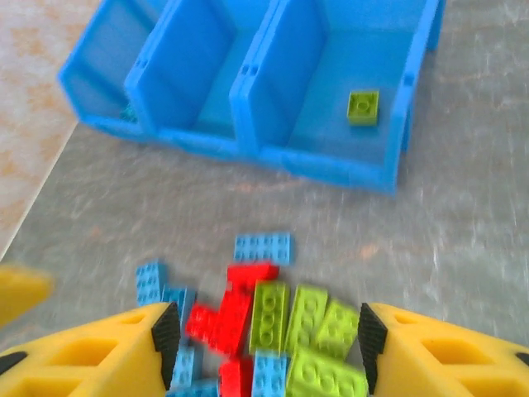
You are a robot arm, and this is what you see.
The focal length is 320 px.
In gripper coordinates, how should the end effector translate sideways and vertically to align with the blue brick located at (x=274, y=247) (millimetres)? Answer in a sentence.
The alignment correction needed for the blue brick located at (x=274, y=247) in the gripper's frame is 7 mm to the right and 127 mm down.
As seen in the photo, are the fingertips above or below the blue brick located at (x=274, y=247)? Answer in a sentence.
The fingertips appear below the blue brick located at (x=274, y=247) in the photo.
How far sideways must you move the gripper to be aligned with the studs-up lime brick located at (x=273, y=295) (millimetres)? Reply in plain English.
5 mm to the right to line up with the studs-up lime brick located at (x=273, y=295).
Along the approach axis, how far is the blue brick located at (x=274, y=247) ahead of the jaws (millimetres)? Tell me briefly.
215 mm or so.
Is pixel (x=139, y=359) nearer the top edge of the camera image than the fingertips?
No.
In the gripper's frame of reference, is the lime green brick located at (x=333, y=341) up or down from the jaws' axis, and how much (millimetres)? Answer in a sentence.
The TCP, moving up or down in the end effector's frame to center on the lime green brick located at (x=333, y=341), needs to go 173 mm down.
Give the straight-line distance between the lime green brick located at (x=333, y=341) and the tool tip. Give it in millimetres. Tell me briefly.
Something like 228 mm.
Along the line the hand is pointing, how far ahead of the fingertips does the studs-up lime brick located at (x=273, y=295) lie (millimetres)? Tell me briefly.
The studs-up lime brick located at (x=273, y=295): 179 mm.
